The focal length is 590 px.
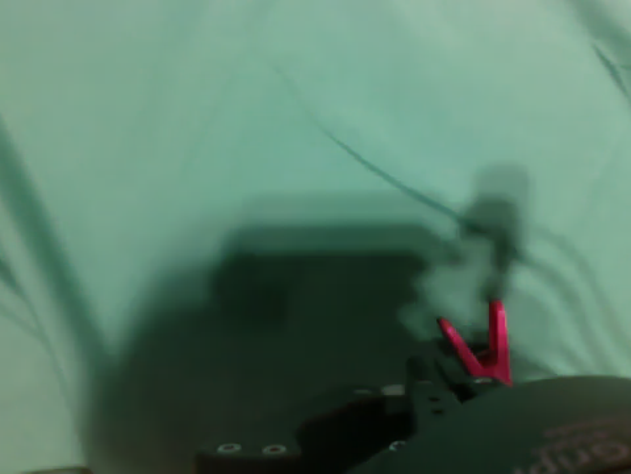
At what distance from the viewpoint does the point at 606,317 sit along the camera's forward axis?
29.0cm

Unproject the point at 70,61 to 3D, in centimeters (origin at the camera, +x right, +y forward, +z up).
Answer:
(-10.6, 26.3, 7.6)

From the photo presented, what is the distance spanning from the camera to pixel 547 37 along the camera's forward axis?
27.0 centimetres

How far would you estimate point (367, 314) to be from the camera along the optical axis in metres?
0.284

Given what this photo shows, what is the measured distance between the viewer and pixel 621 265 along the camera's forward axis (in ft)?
0.941

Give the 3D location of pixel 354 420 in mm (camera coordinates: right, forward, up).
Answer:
(9, 130, -40)

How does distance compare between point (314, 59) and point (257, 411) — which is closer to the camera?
point (314, 59)

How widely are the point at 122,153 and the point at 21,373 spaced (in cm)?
11.1

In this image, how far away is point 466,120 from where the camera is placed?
0.274m

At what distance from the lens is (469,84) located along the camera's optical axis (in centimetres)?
27.2

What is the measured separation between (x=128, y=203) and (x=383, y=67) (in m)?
0.130

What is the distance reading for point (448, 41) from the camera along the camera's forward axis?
0.882 feet

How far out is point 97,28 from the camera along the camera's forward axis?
26.2 centimetres

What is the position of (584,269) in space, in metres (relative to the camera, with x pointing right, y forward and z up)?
(0.131, 0.286, -0.016)

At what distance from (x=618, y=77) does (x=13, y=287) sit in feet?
0.956

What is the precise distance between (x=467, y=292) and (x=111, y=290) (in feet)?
0.548

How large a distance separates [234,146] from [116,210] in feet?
0.197

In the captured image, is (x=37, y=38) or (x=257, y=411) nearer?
(x=37, y=38)

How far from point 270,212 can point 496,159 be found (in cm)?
10.9

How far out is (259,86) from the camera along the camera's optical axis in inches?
10.54
